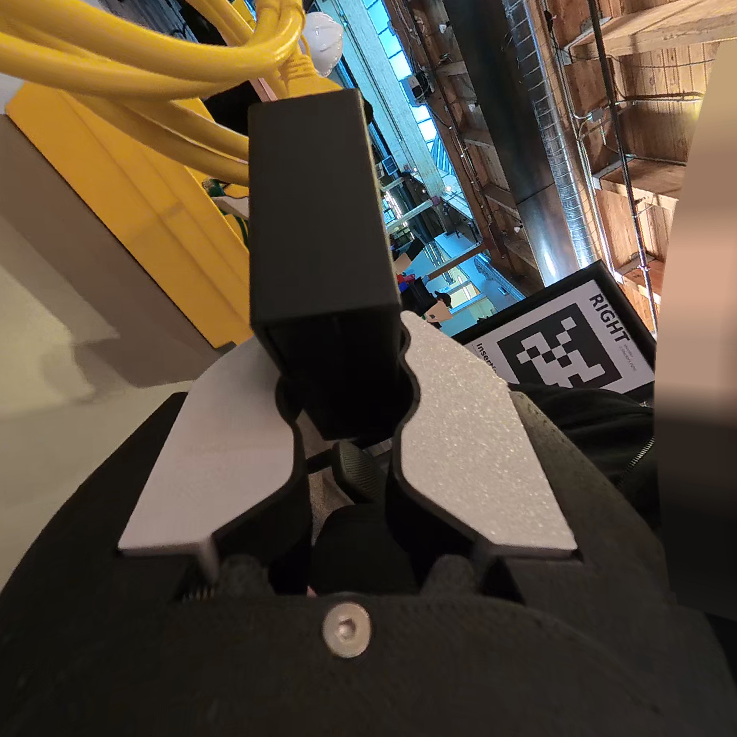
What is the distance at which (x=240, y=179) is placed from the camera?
10.9cm

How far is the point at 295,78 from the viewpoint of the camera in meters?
0.110

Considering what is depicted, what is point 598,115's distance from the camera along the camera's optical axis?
12.445 ft

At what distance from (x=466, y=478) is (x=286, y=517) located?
0.033 meters

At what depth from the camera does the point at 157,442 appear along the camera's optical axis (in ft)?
0.257

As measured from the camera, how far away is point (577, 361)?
2.419 feet

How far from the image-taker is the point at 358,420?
0.116 meters

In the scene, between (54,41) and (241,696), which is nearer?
(241,696)

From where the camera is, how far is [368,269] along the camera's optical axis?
75 mm

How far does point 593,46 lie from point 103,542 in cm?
456.0

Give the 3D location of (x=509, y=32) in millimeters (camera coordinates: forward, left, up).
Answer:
(3558, -1254, 3040)

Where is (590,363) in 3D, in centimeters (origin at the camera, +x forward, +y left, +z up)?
(73.2, -38.7, 1.2)

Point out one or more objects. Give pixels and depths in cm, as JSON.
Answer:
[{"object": "switch", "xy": [316, 228], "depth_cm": 7.7}]

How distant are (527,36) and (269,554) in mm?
4402

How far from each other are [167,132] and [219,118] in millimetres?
1803

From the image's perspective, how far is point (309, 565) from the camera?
375 mm
